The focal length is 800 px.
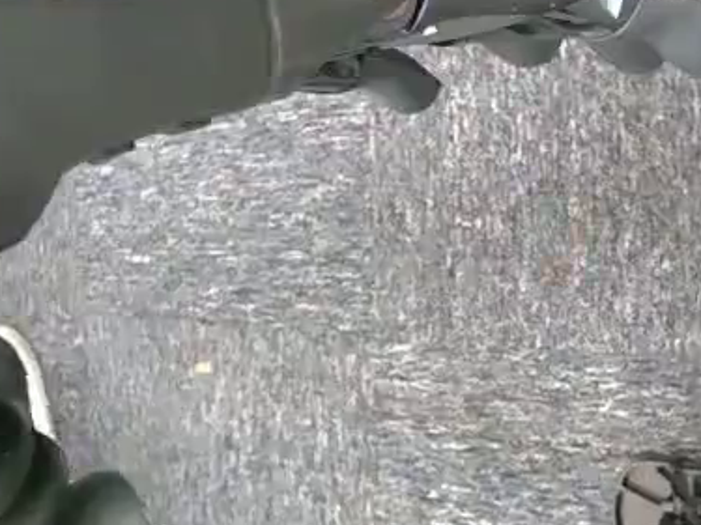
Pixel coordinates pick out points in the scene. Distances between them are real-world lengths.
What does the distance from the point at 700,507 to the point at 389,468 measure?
307mm

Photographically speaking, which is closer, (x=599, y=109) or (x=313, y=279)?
(x=599, y=109)

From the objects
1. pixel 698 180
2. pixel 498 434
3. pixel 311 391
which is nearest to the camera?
pixel 698 180

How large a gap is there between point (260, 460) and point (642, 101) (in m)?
0.541

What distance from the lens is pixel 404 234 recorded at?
0.725 meters

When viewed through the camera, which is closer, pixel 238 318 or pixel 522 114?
pixel 522 114

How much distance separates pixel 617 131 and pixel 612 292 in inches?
4.84

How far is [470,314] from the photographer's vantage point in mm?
683

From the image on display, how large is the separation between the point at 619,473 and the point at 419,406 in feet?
0.649

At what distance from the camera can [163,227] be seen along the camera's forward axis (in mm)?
954

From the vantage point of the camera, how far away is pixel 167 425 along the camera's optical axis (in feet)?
3.195

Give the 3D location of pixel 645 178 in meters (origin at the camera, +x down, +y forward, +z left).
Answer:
(-0.063, 0.566, -0.218)

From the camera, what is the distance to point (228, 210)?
0.880 m

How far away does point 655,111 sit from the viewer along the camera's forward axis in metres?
0.556

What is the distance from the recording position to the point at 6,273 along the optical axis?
3.867 ft

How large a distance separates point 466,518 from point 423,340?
16.0cm

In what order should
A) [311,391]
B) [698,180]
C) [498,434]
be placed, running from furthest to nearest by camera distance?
[311,391] > [498,434] > [698,180]

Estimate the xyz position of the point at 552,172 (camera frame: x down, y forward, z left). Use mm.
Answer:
(-71, 619, -160)

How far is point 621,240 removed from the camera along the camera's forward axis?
0.582m

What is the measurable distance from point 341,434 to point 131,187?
1.290 feet

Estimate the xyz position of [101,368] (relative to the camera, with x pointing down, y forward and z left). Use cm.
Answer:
(12.7, 104.7, 28.6)

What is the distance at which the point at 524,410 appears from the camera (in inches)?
25.64

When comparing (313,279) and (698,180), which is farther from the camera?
(313,279)
